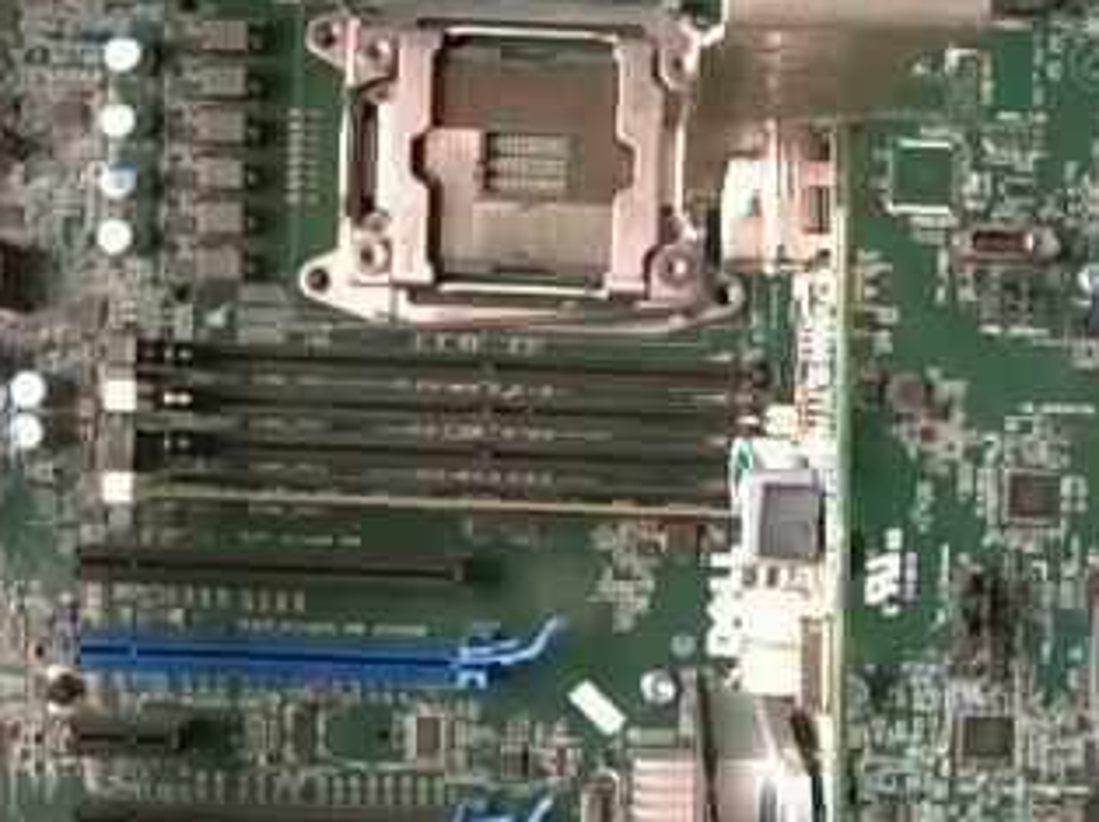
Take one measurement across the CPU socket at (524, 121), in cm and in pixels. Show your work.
Real span: about 7.4 cm
Edge pixels: (520, 325), (527, 3)
Apparent span = sqrt((527 - 520)^2 + (325 - 3)^2) = 322 px
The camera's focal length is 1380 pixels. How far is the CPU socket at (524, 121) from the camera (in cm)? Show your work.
Depth = focal length * real span / apparent span = 1380 * 7.4 / 322 = 31.7 cm
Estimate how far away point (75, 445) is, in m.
0.321
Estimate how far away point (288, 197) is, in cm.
31.9
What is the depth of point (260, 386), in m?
0.319
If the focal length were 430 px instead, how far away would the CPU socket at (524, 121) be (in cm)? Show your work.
Depth = focal length * real span / apparent span = 430 * 7.4 / 322 = 9.9 cm
